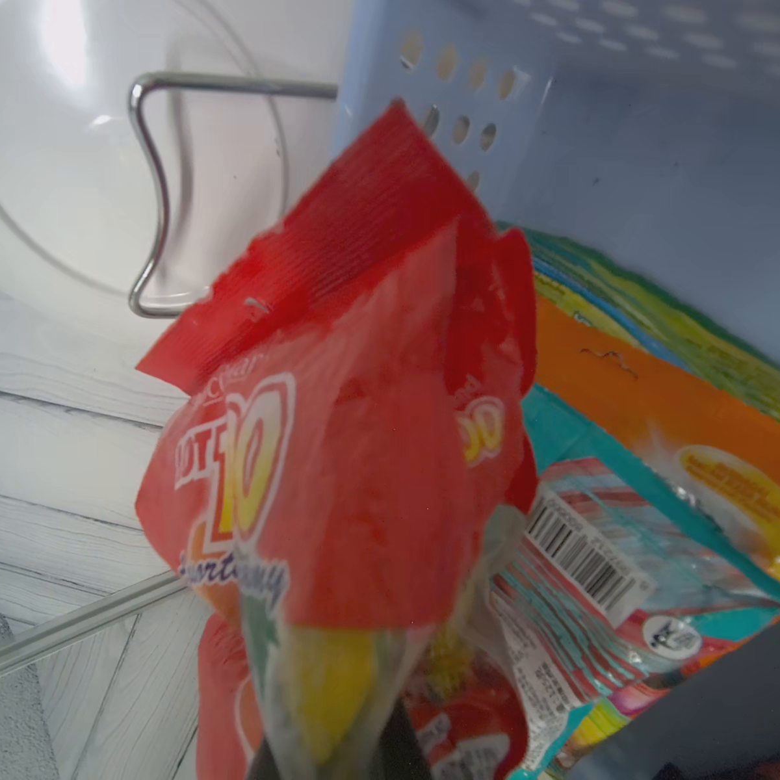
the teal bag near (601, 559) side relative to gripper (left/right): Right
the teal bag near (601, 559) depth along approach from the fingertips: 3.3 cm
